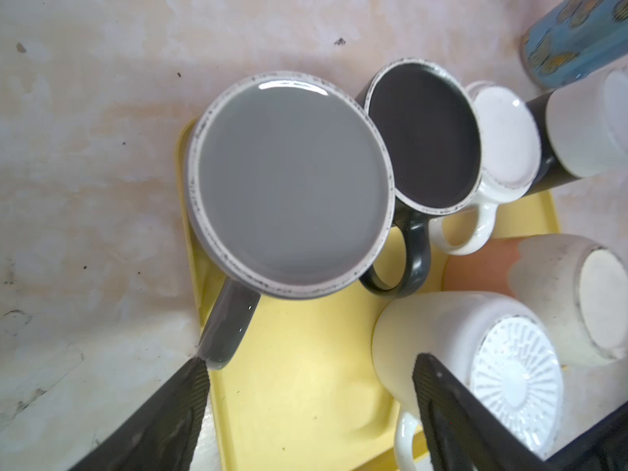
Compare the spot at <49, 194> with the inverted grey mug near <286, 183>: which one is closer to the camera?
The inverted grey mug near <286, 183>.
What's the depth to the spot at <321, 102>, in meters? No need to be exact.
Approx. 0.10 meters.
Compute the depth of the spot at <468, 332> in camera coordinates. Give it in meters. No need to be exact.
Approx. 0.15 meters.
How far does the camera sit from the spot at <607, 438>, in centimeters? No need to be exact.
Approx. 31 centimeters.
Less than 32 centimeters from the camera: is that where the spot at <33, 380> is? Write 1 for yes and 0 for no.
1
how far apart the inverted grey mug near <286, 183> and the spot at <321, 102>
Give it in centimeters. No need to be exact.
Approx. 3 centimeters.
